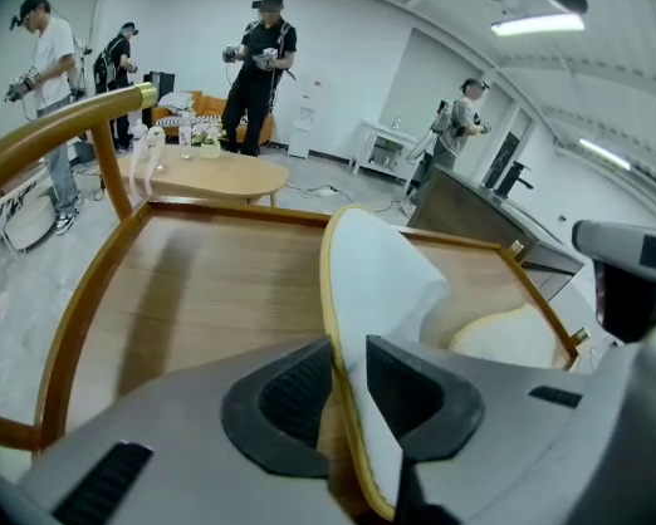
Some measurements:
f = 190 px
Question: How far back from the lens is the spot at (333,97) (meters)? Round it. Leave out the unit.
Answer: 2.2

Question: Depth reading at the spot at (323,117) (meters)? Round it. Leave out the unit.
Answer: 2.4

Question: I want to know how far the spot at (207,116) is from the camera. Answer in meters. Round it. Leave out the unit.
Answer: 2.0

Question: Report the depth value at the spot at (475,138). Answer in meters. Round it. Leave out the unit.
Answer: 2.5

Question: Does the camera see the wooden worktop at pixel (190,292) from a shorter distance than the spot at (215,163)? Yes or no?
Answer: Yes

